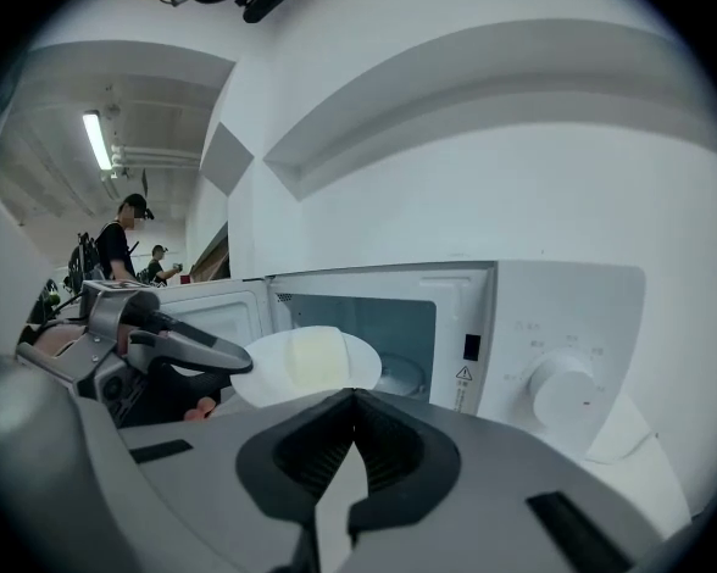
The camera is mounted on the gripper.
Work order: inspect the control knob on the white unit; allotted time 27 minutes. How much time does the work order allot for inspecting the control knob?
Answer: The work order allots 27 minutes for the inspection.
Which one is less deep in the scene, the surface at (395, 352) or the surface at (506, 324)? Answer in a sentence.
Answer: Of the surface at (395, 352) and the surface at (506, 324), the one in front from the camera's view is the surface at (506, 324).
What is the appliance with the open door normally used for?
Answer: It is normally used for heating food and drinks.
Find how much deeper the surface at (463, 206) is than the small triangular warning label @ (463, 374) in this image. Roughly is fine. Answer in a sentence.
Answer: The depth offset of the surface at (463, 206) relative to the small triangular warning label @ (463, 374) is 229 mm.
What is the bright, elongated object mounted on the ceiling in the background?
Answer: A fluorescent light fixture.
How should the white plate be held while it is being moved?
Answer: Keep it level and grip it firmly.
